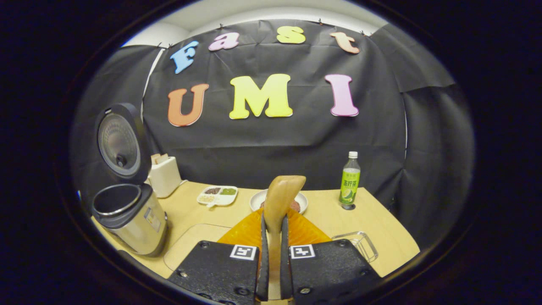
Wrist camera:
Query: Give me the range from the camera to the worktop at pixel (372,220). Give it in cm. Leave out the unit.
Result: 29.0
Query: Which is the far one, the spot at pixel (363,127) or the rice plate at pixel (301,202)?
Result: spot at pixel (363,127)
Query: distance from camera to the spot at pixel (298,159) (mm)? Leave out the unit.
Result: 720
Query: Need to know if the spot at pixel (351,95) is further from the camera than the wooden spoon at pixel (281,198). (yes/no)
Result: yes
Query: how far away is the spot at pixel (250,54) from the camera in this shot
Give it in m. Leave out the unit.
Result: 0.606
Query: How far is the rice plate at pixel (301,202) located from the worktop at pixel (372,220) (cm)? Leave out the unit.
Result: 26.4
